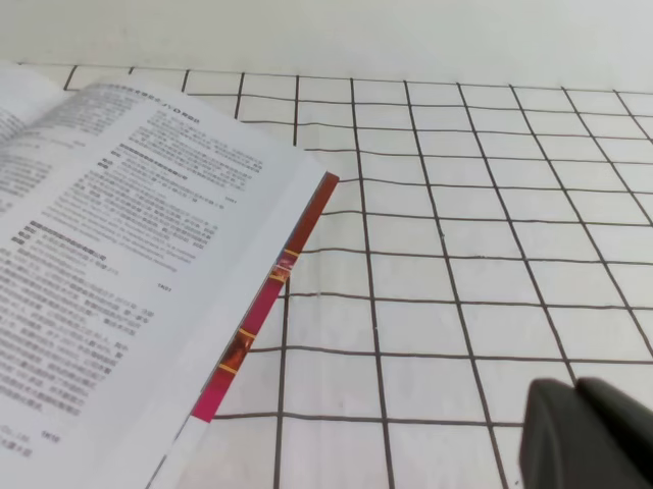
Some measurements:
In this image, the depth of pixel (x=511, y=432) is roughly 308 mm.
